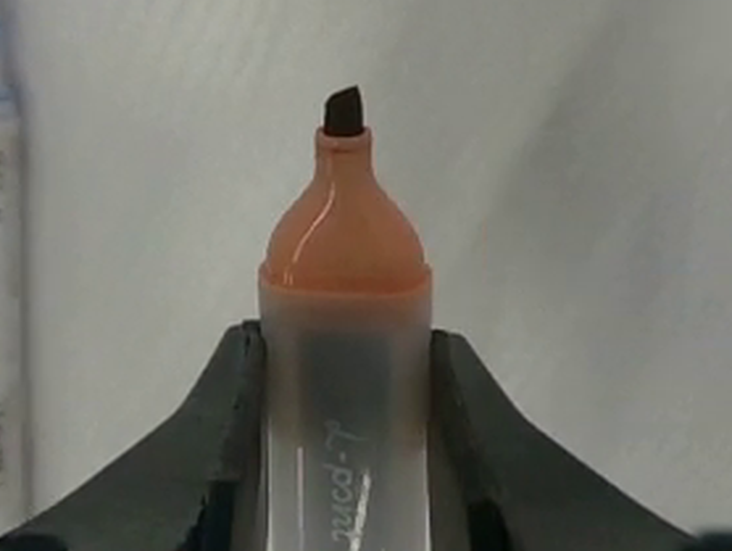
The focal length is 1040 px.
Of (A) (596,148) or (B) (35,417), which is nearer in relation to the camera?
(A) (596,148)

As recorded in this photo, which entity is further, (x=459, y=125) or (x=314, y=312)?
(x=459, y=125)

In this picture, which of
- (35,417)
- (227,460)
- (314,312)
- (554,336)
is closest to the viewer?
(227,460)

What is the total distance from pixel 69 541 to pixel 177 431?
2.9 cm

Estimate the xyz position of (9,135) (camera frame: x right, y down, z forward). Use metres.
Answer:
(-0.076, -0.030, 0.217)

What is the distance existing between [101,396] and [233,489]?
15.5 centimetres

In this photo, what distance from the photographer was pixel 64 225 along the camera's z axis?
22.8 cm

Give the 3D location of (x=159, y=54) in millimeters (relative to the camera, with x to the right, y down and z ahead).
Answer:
(-43, -46, 213)

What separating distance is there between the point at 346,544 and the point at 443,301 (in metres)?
0.075

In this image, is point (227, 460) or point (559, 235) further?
point (559, 235)

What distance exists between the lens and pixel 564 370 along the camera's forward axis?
0.214 m

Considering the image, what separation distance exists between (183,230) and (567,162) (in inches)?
3.25

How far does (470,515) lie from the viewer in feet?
0.289

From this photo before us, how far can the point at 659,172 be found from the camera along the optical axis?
0.199 metres

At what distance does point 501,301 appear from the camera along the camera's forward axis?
0.213 m

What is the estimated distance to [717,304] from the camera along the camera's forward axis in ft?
0.670

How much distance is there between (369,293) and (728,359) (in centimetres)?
10.1

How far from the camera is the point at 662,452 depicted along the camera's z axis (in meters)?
0.215

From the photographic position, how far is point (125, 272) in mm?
228

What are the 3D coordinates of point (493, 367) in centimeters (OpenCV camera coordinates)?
(2.7, 1.9, 21.7)

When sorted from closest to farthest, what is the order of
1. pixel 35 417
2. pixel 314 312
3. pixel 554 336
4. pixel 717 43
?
1. pixel 314 312
2. pixel 717 43
3. pixel 554 336
4. pixel 35 417

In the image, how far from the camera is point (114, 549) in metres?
0.074

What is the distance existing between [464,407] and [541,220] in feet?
0.334
